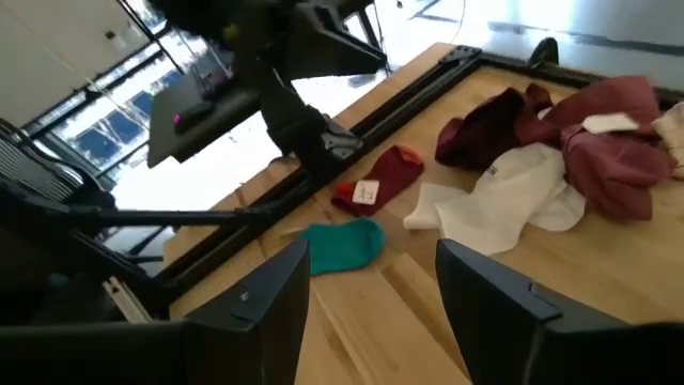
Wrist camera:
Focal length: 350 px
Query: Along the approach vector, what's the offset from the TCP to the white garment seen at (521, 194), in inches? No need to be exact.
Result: 11 in
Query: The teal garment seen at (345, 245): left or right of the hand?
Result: Left
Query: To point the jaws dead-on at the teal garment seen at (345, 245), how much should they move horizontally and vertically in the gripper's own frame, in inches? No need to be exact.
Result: Left by 1 in, then down by 8 in
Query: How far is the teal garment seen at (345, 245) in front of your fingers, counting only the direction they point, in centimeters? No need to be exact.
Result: 35 cm
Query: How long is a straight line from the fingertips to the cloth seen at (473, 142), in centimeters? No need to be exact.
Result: 39 cm
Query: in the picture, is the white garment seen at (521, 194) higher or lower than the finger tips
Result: Higher
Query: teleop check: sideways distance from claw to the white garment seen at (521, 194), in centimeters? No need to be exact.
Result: Right by 19 cm
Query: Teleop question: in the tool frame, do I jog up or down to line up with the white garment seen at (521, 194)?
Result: Down
